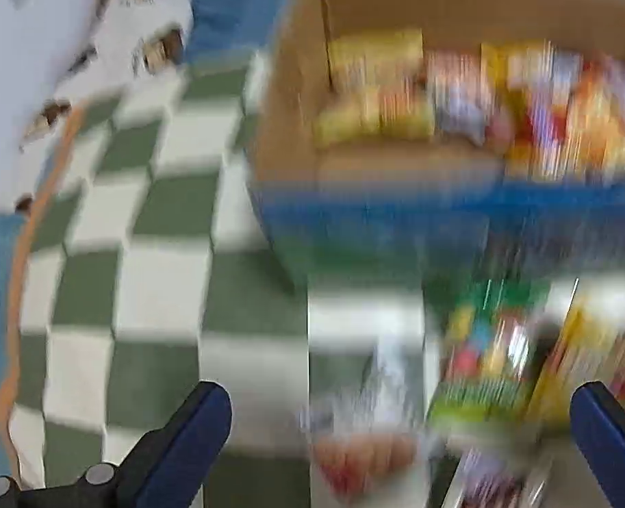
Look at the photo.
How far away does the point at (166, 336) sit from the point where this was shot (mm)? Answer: 280 millimetres
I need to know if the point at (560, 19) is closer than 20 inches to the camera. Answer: Yes
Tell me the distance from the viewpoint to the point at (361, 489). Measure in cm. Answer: 22.4 centimetres
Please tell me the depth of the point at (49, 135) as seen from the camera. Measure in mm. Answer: 799 millimetres
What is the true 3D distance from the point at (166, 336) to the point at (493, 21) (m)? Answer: 0.369 metres
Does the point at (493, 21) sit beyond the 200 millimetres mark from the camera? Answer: Yes
